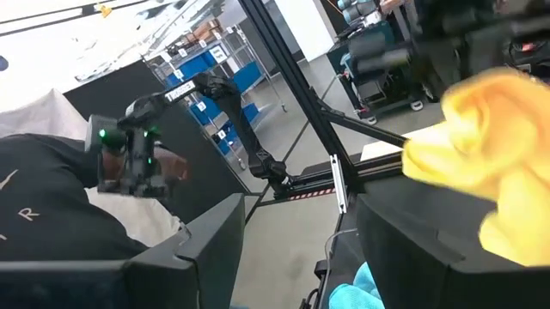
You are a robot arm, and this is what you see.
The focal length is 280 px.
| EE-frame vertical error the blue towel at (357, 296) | Down: 241 mm. |
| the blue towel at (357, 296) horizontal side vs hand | Right. |
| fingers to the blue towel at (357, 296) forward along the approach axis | 177 mm. |
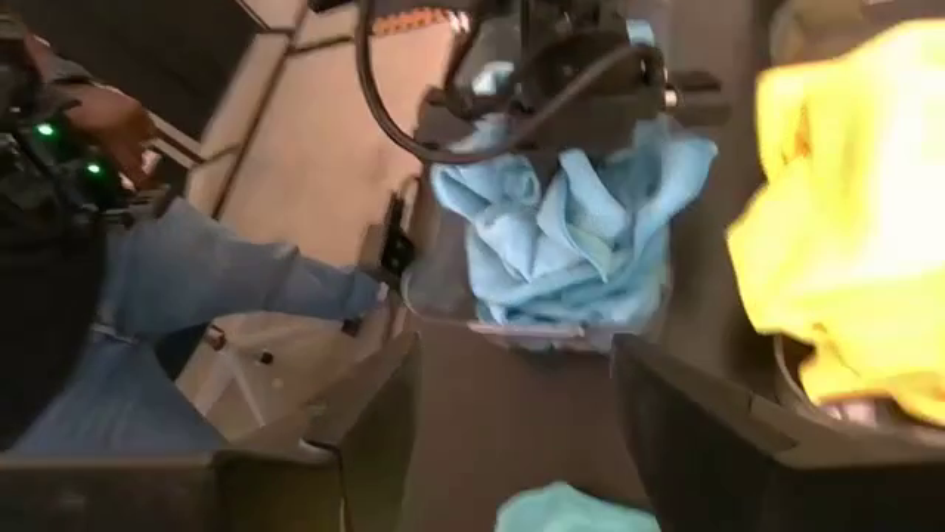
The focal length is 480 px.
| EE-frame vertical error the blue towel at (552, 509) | Down: 179 mm. |
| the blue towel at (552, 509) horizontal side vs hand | Right. |
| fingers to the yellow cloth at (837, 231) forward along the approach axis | 101 mm. |
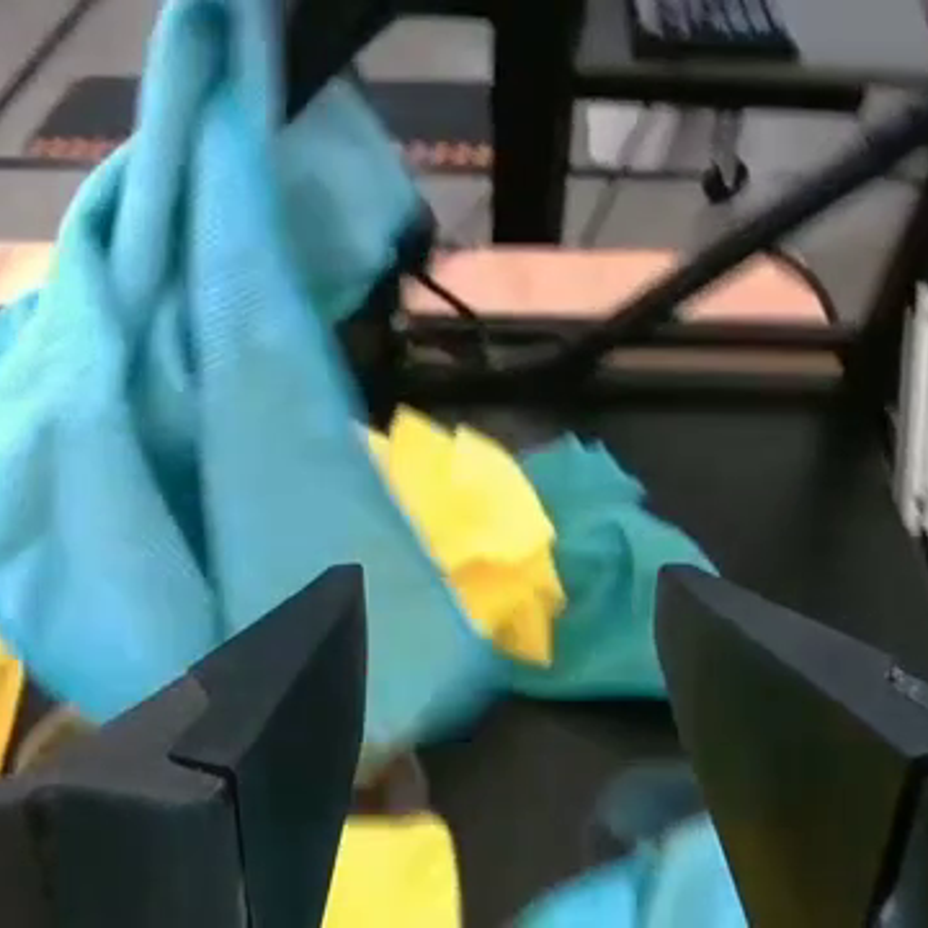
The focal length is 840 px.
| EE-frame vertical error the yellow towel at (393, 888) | Down: 180 mm. |
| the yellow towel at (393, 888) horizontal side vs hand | Left. |
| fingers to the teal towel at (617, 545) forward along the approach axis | 295 mm. |
